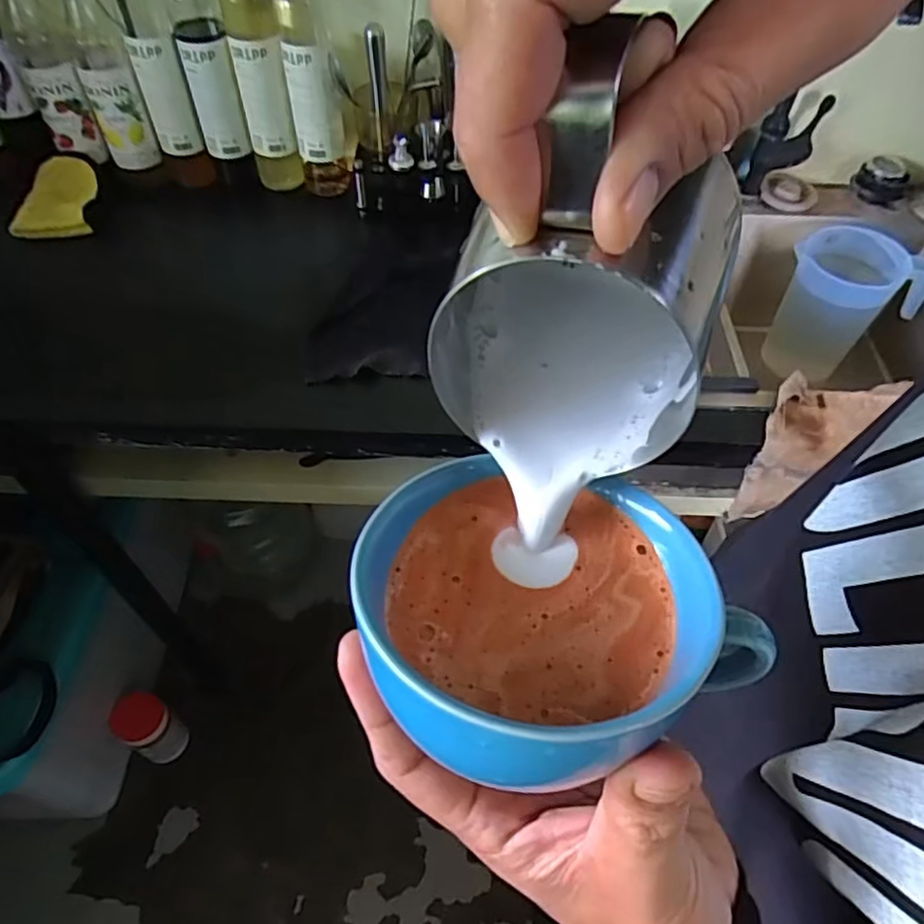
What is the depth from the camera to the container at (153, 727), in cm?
128.3
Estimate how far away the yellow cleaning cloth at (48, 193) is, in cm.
85.8
